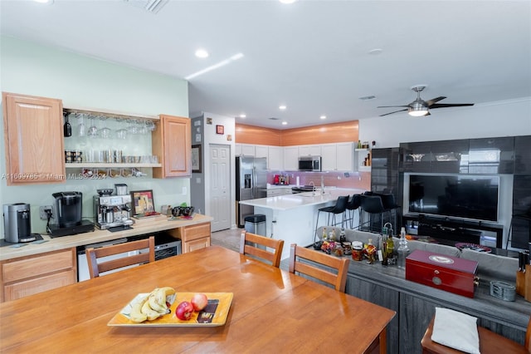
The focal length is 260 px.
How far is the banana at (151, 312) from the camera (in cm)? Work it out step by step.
Opposite edges: (144, 302), (158, 317)
Physical size ≈ 8.8 cm
Size in the image = √((158 - 144)² + (317 - 302)²) = 21 px
Depth = focal length · physical size / size in the image = 260 · 8.8 / 21 = 109.0 cm
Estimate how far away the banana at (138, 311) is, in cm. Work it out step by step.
Opposite edges: (138, 299), (138, 323)
Physical size ≈ 10.1 cm
Size in the image = 323 - 299 = 24 px
Depth = focal length · physical size / size in the image = 260 · 10.1 / 24 = 109.4 cm
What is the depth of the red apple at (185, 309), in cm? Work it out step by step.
Opposite edges: (184, 301), (184, 320)
Physical size ≈ 8.3 cm
Size in the image = 320 - 301 = 19 px
Depth = focal length · physical size / size in the image = 260 · 8.3 / 19 = 113.6 cm
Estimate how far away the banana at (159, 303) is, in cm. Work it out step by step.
Opposite edges: (162, 288), (162, 315)
Physical size ≈ 11.9 cm
Size in the image = 315 - 288 = 27 px
Depth = focal length · physical size / size in the image = 260 · 11.9 / 27 = 114.6 cm
